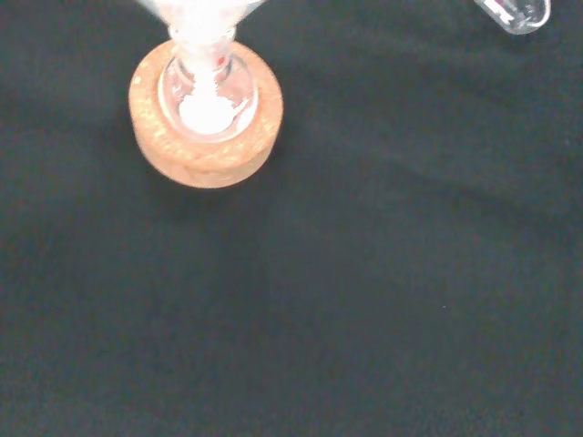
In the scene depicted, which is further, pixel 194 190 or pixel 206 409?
pixel 194 190

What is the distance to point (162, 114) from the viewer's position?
0.280 m

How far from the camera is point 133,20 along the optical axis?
326 mm

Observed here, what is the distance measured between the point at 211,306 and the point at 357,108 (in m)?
0.149

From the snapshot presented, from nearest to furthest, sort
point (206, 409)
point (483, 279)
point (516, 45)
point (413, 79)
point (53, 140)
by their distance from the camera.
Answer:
point (206, 409) < point (53, 140) < point (483, 279) < point (413, 79) < point (516, 45)

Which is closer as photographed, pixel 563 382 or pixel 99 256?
pixel 99 256

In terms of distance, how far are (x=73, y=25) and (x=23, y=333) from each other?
0.565ft

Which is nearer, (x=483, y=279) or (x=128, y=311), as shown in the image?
(x=128, y=311)

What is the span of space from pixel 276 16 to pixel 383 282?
6.95 inches

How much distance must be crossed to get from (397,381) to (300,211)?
0.105 m

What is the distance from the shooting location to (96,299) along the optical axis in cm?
27.6

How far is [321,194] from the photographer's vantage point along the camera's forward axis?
31.8cm

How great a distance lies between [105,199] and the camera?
29.1cm

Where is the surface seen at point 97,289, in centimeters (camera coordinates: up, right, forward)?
(-3.5, -9.7, 27.8)

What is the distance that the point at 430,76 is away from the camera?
35.8cm

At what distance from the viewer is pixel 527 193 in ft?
1.138

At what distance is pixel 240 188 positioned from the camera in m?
0.309

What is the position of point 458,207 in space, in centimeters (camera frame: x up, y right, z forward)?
(0.7, 9.8, 33.4)

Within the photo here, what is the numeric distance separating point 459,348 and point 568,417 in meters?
0.072

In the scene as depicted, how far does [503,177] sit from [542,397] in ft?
0.427

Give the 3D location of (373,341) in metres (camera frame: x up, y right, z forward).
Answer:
(-0.066, 0.042, 0.299)

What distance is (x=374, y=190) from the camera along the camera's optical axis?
32.6 cm

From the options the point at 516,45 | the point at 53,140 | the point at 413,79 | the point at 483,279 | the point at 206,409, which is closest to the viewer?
the point at 206,409
